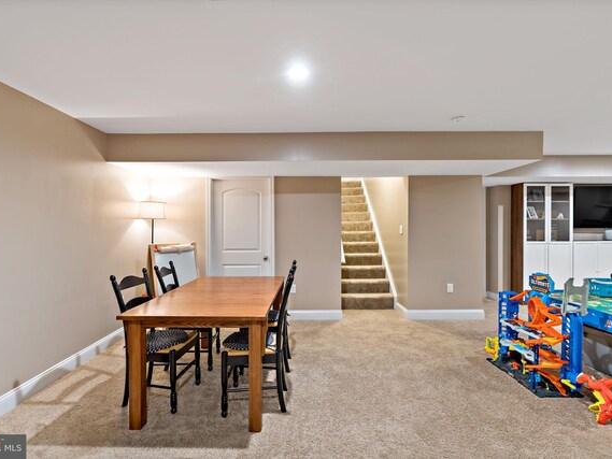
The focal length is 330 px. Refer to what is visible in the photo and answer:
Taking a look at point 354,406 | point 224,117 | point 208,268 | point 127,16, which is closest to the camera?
point 127,16

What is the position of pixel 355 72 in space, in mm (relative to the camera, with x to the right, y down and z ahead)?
(316, -1012, 2154)

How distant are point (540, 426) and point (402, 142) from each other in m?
2.63

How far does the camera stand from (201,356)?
11.0 ft

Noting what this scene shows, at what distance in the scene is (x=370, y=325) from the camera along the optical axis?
14.5ft

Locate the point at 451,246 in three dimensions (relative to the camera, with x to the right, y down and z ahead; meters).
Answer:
(2.04, 0.24, 4.75)

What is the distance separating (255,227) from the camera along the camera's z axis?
4749mm

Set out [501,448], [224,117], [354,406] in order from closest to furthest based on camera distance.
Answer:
[501,448] → [354,406] → [224,117]

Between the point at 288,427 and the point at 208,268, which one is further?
the point at 208,268

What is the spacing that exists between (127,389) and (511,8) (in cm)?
319

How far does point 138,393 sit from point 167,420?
0.30 m

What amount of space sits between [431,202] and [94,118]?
13.6ft

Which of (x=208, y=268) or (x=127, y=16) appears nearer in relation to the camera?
(x=127, y=16)

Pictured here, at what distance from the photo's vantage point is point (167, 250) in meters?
4.19

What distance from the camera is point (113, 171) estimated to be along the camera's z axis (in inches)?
143

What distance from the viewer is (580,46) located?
188 centimetres

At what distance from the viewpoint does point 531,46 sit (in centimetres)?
188

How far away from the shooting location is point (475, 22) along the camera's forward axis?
1649mm

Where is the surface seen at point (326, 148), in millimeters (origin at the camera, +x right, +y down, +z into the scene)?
(214, -863, 3563)

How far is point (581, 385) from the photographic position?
2581 mm

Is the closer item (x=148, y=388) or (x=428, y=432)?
(x=428, y=432)

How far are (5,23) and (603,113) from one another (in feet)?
14.2

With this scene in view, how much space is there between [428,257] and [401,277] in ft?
1.68
